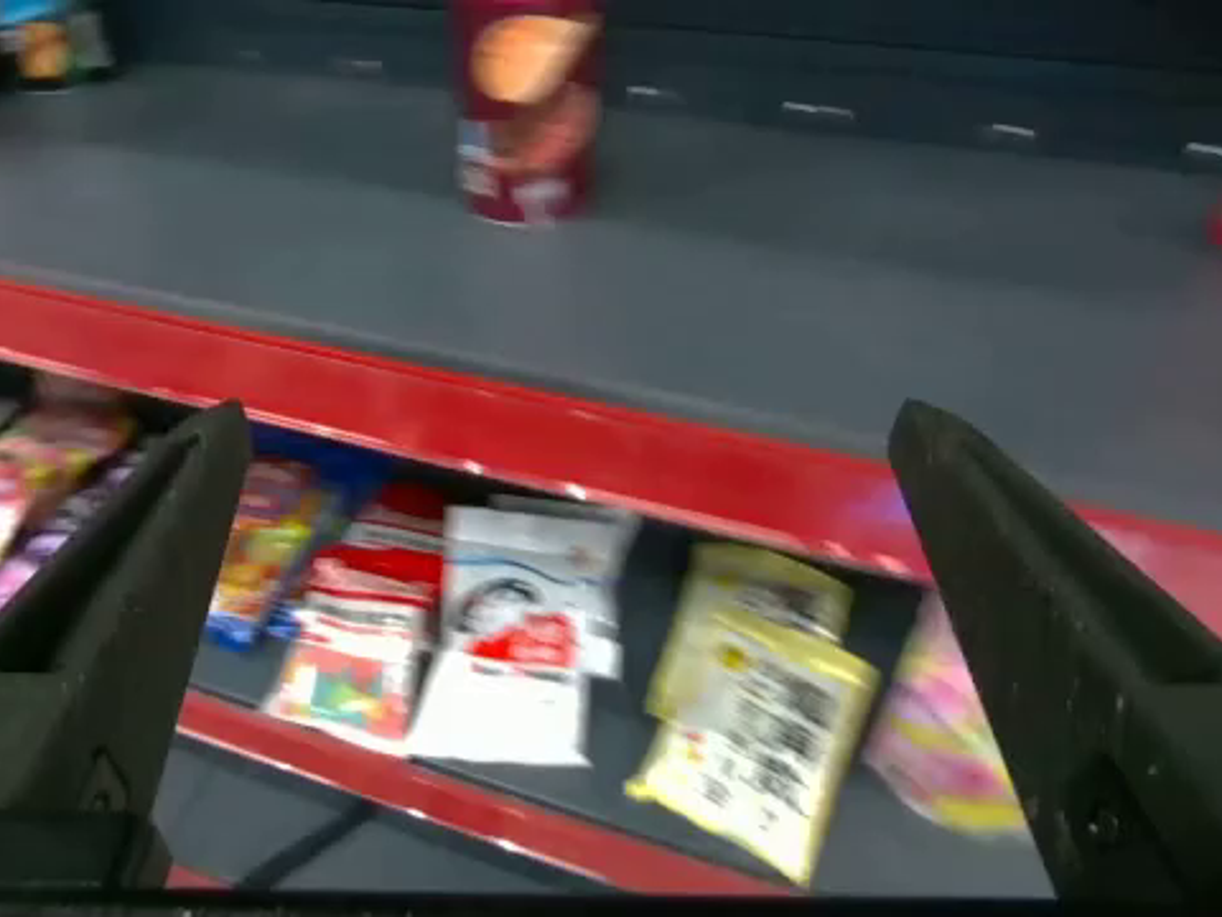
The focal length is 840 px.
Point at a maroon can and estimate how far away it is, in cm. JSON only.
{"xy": [525, 115], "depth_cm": 38.7}
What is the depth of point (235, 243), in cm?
42.4
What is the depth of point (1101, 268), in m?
0.40
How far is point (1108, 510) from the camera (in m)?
0.28
